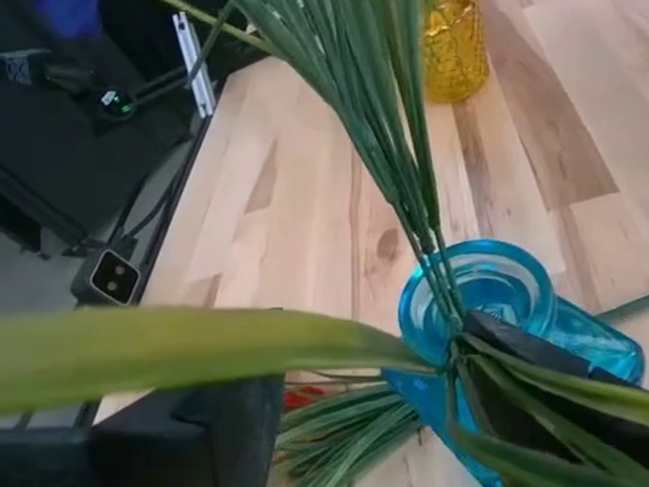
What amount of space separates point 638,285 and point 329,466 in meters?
0.192

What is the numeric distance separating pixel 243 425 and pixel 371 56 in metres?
0.068

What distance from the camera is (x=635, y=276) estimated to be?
0.799 feet

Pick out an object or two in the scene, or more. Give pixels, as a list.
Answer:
- long leaf [127,354]

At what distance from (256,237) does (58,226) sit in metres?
2.373

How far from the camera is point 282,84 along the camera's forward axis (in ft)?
2.016

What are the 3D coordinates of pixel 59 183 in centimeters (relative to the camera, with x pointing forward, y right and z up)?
(237.2, -133.5, 30.5)

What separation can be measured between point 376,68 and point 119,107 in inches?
32.69

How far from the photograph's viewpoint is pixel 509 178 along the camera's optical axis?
1.080 feet

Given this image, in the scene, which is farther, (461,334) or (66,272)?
(66,272)

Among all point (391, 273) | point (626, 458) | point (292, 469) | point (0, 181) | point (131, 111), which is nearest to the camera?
point (626, 458)

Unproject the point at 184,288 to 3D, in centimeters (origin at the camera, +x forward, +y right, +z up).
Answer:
(42.6, -12.7, -4.0)

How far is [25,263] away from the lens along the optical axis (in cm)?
274.3

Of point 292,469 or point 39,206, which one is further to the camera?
point 39,206

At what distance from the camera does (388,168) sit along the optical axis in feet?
0.306

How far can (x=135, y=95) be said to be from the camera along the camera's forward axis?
80.5 cm

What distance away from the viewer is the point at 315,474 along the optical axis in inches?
9.93

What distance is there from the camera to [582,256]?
0.870ft
